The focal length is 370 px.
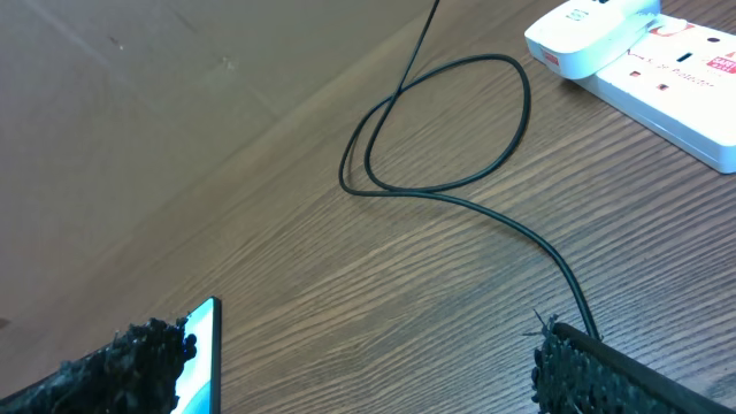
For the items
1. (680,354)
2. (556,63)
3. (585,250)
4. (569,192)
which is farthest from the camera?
(556,63)

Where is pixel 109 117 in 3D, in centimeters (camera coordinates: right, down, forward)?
(-40.3, -13.9, 58.5)

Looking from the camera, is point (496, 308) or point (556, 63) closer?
point (496, 308)

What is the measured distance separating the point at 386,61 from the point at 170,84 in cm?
33.1

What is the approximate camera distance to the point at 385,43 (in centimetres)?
55.4

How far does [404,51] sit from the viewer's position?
0.50 m

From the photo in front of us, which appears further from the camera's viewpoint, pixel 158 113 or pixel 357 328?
pixel 158 113

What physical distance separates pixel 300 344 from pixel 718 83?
319mm

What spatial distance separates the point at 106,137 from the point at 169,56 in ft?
0.60

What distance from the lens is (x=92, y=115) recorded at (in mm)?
578

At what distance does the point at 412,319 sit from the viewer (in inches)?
10.08

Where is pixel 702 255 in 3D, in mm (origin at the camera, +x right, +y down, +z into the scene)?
(167, 25, 183)

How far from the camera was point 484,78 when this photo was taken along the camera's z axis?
1.205 feet

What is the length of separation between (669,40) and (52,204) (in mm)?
881

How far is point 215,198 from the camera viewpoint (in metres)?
0.58

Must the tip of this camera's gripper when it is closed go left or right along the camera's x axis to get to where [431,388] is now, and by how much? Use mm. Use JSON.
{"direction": "right", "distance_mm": 40}

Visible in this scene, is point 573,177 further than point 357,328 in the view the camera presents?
No

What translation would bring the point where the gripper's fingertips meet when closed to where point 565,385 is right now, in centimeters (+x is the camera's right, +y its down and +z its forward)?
(4.6, 0.7, -1.0)

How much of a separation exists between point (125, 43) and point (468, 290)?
1.864 ft

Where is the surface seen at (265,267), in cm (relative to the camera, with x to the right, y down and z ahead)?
(-10.5, 6.5, 39.3)

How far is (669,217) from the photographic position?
20.1 cm

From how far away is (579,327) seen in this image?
0.641 ft

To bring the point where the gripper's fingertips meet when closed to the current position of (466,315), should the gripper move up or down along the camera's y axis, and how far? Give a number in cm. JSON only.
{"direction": "down", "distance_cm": 3.5}

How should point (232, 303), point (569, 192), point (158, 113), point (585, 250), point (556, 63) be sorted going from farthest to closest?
point (158, 113) > point (232, 303) > point (556, 63) > point (569, 192) > point (585, 250)

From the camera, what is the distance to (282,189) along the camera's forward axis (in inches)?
18.59

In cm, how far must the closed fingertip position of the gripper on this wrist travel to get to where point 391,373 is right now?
16.5

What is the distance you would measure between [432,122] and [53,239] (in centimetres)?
77.2
